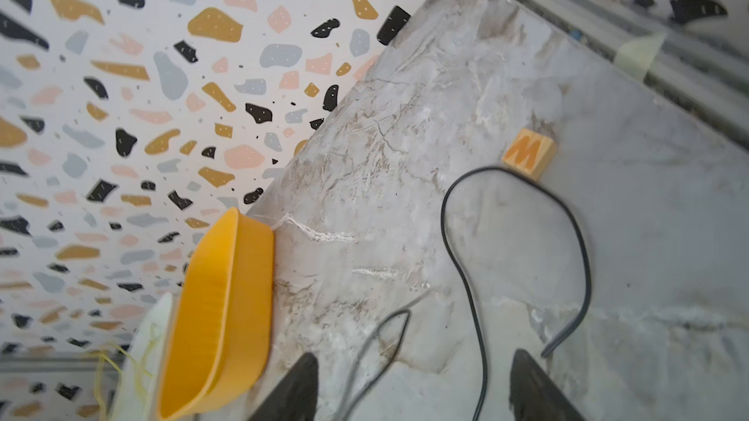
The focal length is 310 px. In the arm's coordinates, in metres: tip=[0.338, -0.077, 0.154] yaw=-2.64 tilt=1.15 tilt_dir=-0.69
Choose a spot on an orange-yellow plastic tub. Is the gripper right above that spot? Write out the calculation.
Orange-yellow plastic tub: at (231, 352)
Where the gripper would land: (555, 376)
Offset right in the picture ≈ -0.329 m
Offset up in the picture ≈ 0.029 m
Picture right, in the arm's axes = (cos(yaw), sin(yaw)) = (cos(-2.64), sin(-2.64)) = (-0.877, -0.481)
Picture up, in the arm's axes = (-sin(yaw), cos(yaw)) = (0.481, -0.877)
Move = offset right · picture right + offset up · picture up = -0.329 · (-0.877, -0.481) + 0.029 · (0.481, -0.877) = (0.302, 0.133) m
Goal = tip + move = (0.338, -0.077) + (0.302, 0.133) = (0.640, 0.056) m
Length of the move = √(0.302² + 0.133²) = 0.330 m
Lined up (within 0.02 m)? 0.330 ≥ 0.02, so no
